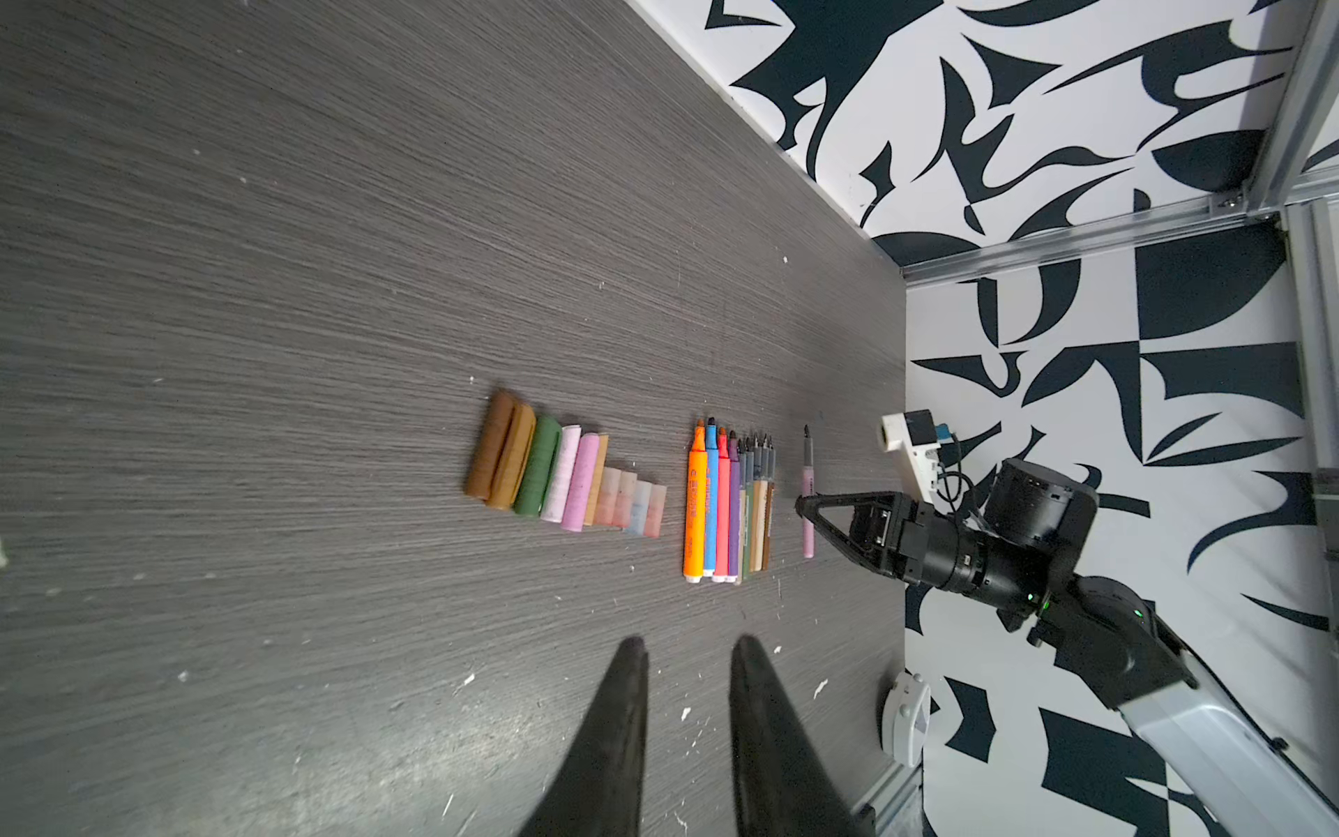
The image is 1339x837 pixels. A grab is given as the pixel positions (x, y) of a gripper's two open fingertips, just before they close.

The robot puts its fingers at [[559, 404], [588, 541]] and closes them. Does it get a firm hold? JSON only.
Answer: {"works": true}

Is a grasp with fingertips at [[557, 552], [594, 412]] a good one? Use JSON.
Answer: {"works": true}

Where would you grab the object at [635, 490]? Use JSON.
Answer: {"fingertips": [[562, 548], [595, 417]]}

